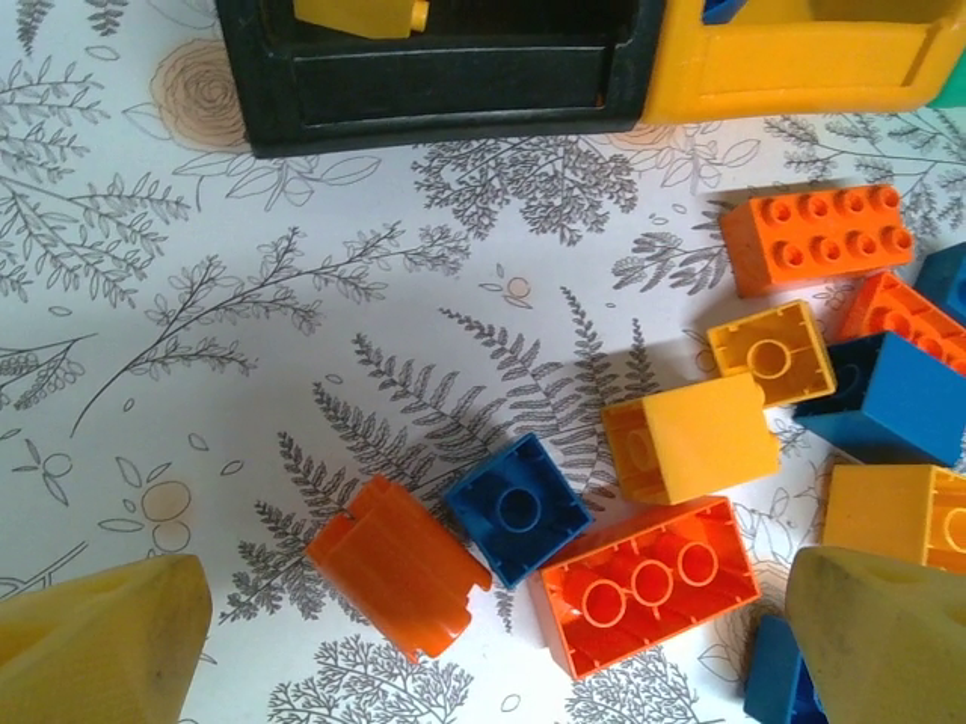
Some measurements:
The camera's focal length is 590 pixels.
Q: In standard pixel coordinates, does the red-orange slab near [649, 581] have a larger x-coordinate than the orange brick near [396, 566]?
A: Yes.
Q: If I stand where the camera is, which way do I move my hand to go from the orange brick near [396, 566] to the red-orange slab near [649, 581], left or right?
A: Right.
